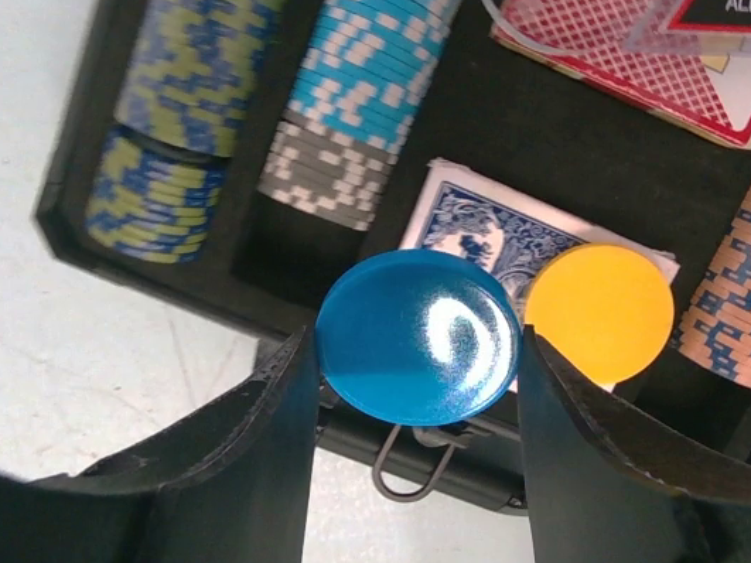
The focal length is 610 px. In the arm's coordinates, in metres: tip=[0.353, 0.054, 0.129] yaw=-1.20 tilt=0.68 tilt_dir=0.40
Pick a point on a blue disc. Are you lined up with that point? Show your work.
Blue disc: at (419, 328)
Where the gripper would land if lowered vertically: (419, 345)
Offset right in the picture ~ 0.000 m
Offset up in the picture ~ 0.008 m
Picture right, in the arm's axes = (cos(yaw), sin(yaw)) = (cos(-1.20), sin(-1.20)) = (0.362, -0.932)
Picture up, in the arm's axes = (-sin(yaw), cos(yaw)) = (0.932, 0.362)
Move = offset right * picture right + offset up * picture up = 0.000 * (0.362, -0.932) + 0.008 * (0.932, 0.362) = (0.007, 0.003) m
New position = tip + move = (0.353, 0.054) + (0.007, 0.003) = (0.360, 0.057) m
Length of the move = sqrt(0.007**2 + 0.003**2) = 0.008 m
Lined up (within 0.02 m)? 0.008 < 0.02, so yes
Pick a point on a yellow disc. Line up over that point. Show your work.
Yellow disc: at (598, 303)
Where the gripper would land if lowered vertically: (419, 345)
Offset right in the picture ~ 0.058 m
Offset up in the picture ~ -0.004 m
Picture right, in the arm's axes = (cos(yaw), sin(yaw)) = (cos(-1.20), sin(-1.20)) = (0.362, -0.932)
Picture up, in the arm's axes = (-sin(yaw), cos(yaw)) = (0.932, 0.362)
Move = offset right * picture right + offset up * picture up = 0.058 * (0.362, -0.932) + (-0.004) * (0.932, 0.362) = (0.017, -0.056) m
New position = tip + move = (0.353, 0.054) + (0.017, -0.056) = (0.370, -0.002) m
Length of the move = sqrt(0.017**2 + (-0.056)**2) = 0.059 m
Lined up before moving (within 0.02 m)? 0.059 >= 0.02, so no
